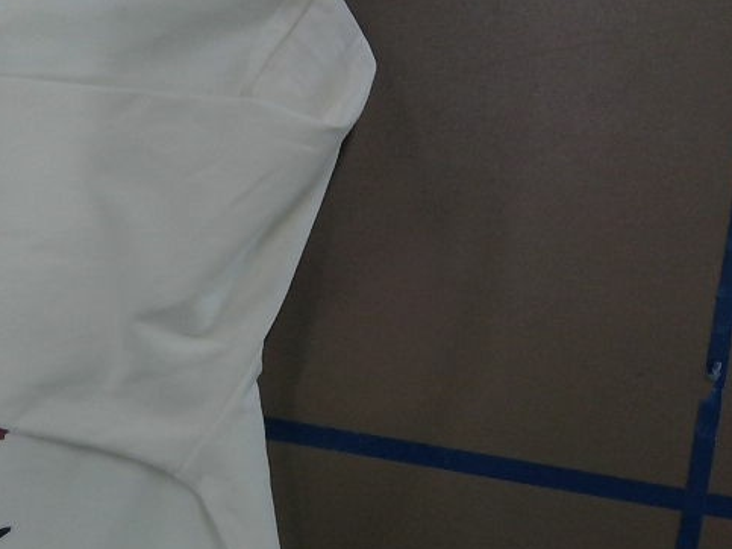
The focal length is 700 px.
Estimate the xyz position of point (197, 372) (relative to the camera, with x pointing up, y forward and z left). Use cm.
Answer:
(-4.3, 31.0, 7.4)

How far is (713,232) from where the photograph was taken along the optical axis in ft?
1.033

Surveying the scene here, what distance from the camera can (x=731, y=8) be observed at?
32.2 cm

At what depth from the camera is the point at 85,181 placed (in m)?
0.316

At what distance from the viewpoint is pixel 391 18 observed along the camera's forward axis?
322mm

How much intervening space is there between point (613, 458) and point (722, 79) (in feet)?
0.590

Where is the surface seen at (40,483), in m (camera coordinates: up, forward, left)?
(-0.090, 0.302, 0.140)

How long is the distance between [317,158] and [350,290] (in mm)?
61

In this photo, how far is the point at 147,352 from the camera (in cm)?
31.0

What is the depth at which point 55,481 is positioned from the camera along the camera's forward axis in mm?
302

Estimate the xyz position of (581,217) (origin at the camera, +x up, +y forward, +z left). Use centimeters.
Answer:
(2.6, 31.5, -9.7)

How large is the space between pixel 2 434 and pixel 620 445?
271mm

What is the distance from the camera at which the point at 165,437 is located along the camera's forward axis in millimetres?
304

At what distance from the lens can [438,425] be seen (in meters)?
0.309

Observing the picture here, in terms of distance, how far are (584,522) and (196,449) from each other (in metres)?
0.174

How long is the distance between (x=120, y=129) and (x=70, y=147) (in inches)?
0.92

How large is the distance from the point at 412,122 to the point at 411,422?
0.443 ft

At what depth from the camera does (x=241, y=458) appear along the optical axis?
305mm
